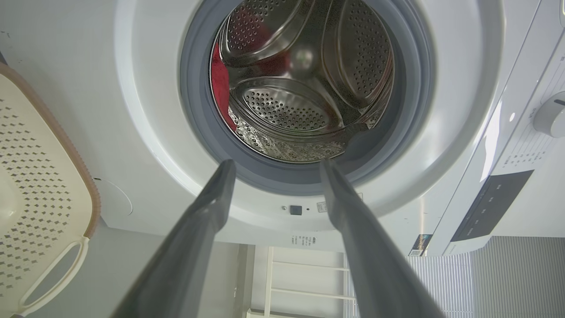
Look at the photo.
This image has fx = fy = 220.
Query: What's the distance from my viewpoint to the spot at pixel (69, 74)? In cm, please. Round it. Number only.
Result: 31
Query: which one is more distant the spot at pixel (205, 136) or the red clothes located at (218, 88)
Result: red clothes located at (218, 88)
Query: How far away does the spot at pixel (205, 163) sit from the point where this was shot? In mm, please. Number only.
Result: 391
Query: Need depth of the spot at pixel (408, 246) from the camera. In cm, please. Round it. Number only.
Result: 41
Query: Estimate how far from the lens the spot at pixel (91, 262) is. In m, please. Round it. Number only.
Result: 0.49
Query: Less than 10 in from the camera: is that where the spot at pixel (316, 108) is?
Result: No
